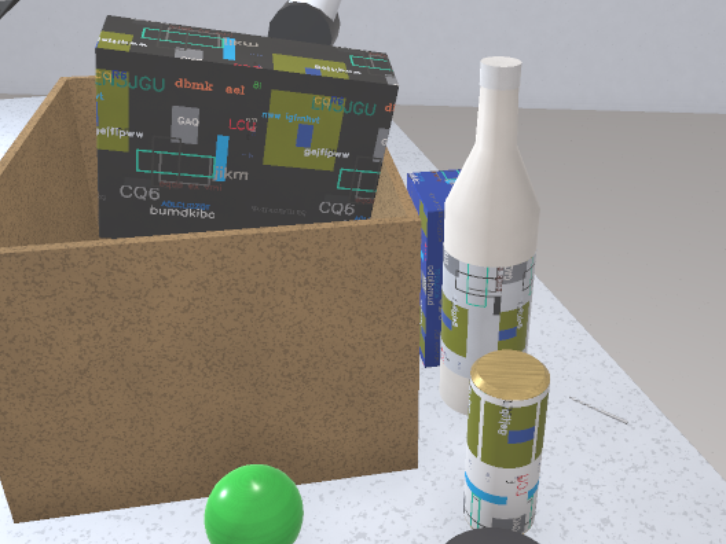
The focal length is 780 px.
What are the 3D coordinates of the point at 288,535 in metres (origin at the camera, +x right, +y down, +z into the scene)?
(-0.049, 0.174, 0.528)

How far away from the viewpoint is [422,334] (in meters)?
0.735

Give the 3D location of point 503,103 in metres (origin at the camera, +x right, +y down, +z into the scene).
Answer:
(0.103, -0.123, 0.562)

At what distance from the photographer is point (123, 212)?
579 mm

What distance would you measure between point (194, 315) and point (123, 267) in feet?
0.184

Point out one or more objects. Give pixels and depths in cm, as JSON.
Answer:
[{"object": "ball", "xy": [253, 515], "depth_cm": 51.7}, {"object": "box", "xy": [234, 129], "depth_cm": 54.9}, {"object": "bottle", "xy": [488, 239], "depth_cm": 59.2}, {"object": "can", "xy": [505, 440], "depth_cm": 51.2}]

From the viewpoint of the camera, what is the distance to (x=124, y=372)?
54.5 cm

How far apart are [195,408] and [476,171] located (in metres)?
0.268

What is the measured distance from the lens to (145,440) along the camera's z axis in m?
0.575

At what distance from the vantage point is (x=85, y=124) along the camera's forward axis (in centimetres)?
85.1

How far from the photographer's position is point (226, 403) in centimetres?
56.9

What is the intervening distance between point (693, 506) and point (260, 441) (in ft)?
1.082

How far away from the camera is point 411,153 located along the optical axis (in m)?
1.233

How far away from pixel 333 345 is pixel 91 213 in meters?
0.444

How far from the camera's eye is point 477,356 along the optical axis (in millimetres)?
647
